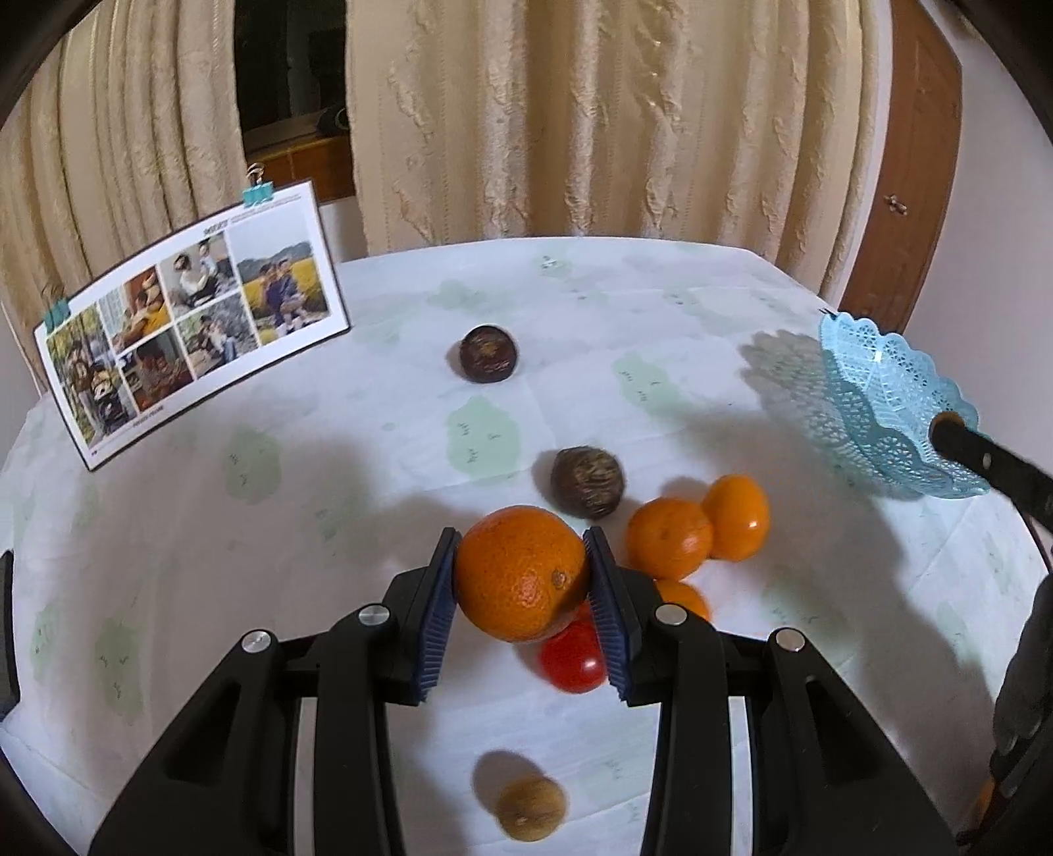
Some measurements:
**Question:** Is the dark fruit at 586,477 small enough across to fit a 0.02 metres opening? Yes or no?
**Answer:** no

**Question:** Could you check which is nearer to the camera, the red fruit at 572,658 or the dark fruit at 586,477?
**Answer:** the red fruit

